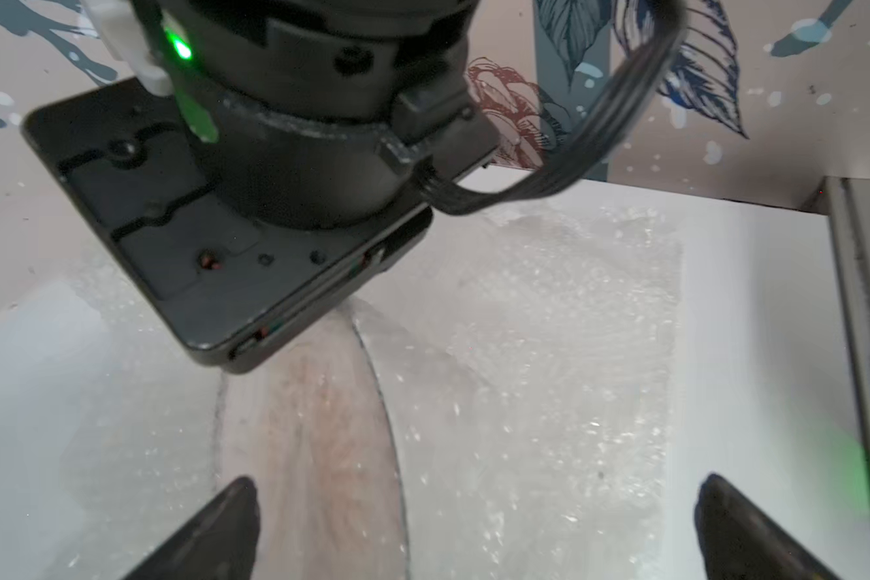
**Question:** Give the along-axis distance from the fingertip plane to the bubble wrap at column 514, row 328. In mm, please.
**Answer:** 217 millimeters

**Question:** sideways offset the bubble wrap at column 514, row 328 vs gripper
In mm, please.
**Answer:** Right: 31 millimeters

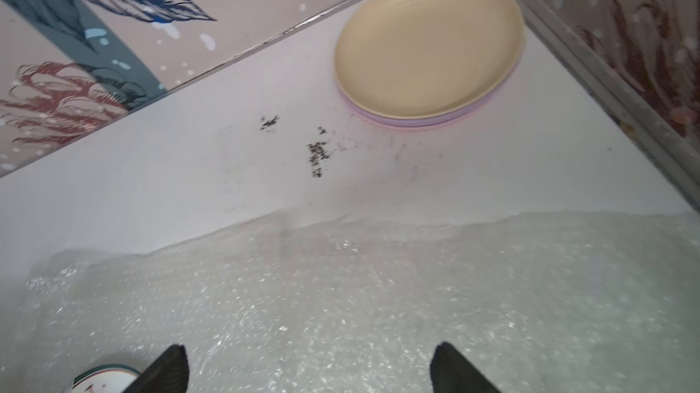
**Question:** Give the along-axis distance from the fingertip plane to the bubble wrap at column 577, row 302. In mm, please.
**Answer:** 110 millimeters

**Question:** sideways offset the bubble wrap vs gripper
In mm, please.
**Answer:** Right: 213 millimeters

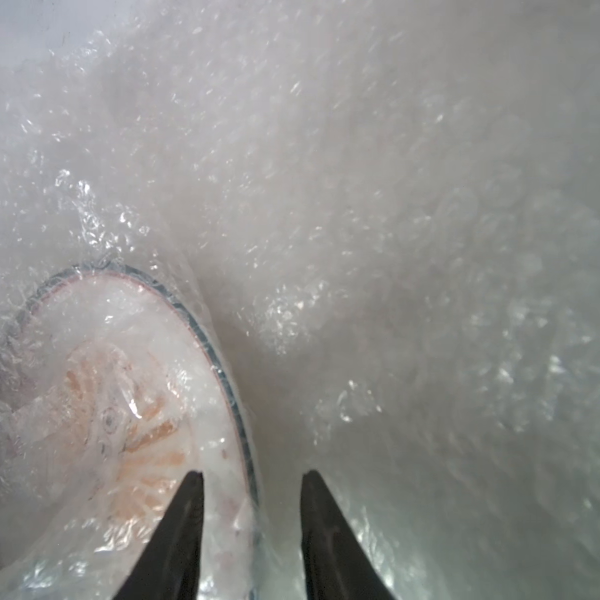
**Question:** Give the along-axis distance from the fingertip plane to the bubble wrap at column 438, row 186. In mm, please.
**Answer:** 44 millimeters

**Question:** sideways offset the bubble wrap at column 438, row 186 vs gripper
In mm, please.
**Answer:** Right: 56 millimeters

